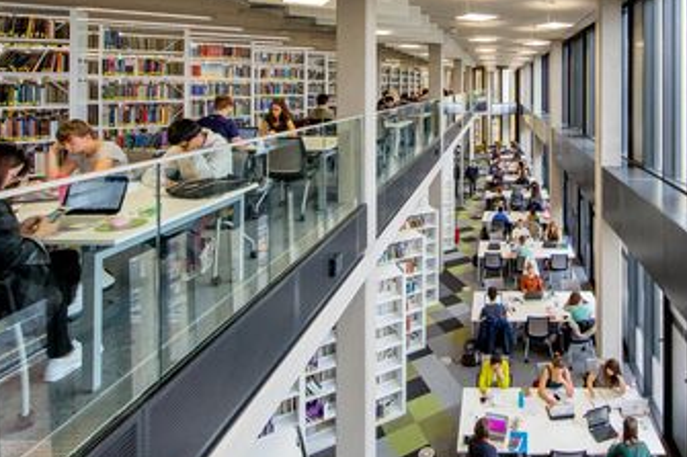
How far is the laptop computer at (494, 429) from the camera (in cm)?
696.7
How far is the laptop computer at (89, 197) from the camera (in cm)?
227.1
